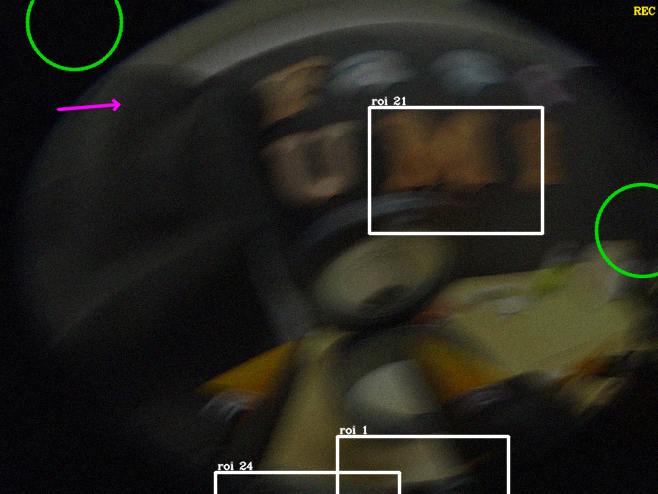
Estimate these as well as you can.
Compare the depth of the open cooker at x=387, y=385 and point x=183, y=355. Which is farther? point x=183, y=355
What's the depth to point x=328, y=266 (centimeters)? 24.4 centimeters
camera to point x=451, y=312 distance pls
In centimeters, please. 53.6 centimeters
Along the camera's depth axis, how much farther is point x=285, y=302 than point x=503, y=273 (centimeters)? 52.2 centimeters
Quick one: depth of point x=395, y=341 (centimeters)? 35.0 centimeters
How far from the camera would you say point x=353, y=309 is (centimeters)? 33.4 centimeters
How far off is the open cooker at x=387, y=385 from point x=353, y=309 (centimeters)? 18.4 centimeters
